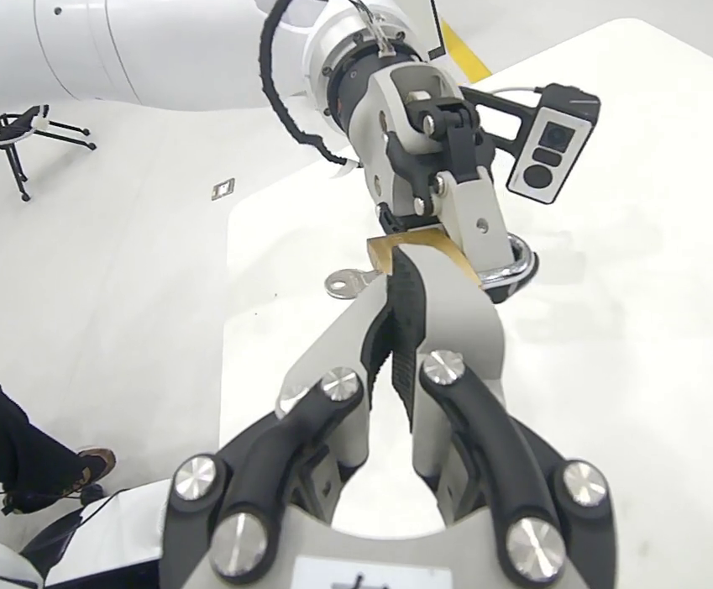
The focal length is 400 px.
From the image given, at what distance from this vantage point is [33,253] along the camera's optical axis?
3.004 meters

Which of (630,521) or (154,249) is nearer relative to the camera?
(630,521)

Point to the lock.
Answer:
(385,251)

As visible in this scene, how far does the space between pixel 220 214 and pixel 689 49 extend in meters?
2.063

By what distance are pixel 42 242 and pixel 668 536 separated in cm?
387.7

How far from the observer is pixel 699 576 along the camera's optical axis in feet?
0.630

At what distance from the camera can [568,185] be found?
0.362 m

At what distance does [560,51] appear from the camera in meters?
0.472

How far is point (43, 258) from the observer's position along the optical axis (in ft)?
9.451

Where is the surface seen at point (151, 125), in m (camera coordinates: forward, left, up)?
(3.446, 1.785, 1.488)

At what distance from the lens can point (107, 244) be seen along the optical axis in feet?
8.393

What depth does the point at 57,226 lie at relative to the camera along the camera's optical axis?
3.077 meters

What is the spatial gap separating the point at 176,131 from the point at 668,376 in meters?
3.557

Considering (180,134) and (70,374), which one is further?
(180,134)

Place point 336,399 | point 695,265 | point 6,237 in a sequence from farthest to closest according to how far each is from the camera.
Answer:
point 6,237 → point 695,265 → point 336,399

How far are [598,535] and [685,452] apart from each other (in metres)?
0.228

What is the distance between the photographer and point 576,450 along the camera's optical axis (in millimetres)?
249

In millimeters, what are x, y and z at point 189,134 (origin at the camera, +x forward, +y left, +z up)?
(2971, 1244, 1216)
